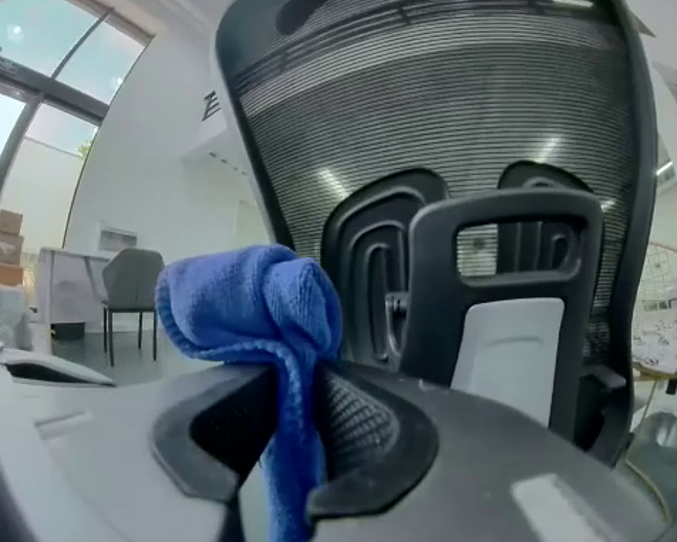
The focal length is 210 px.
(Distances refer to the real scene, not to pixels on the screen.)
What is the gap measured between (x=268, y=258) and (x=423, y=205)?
0.150m

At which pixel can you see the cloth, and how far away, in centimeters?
(260, 322), 8.4 centimeters

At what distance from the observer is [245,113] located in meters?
0.180

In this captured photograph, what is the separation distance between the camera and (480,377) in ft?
0.367

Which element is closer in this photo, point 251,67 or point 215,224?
point 251,67

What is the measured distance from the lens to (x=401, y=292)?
0.208 metres

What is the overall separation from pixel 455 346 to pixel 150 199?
10.521 feet

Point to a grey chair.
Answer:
(132, 292)

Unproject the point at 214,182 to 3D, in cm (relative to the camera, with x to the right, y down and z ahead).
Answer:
(-198.2, -142.5, 291.3)

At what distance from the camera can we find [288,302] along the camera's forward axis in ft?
0.266

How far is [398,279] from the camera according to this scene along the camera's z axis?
20.8 centimetres

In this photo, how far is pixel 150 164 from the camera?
1.901 metres

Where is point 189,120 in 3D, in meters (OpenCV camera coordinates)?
(-2.185, -2.294, 2.303)

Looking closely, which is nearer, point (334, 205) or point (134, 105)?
point (334, 205)

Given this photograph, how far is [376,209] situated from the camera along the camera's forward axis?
19.6 cm

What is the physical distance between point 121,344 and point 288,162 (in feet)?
7.444

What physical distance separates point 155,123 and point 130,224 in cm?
145.7

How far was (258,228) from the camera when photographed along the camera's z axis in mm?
4058
